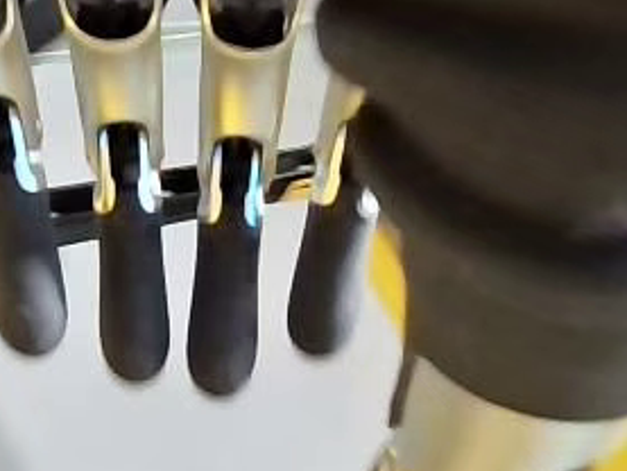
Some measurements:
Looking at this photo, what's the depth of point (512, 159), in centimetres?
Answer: 7.7cm
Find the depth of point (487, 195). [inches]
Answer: 3.3in
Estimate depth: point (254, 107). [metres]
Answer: 0.137m
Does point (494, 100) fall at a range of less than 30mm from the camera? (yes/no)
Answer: no
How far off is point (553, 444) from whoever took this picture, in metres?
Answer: 0.149m
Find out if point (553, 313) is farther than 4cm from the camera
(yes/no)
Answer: yes
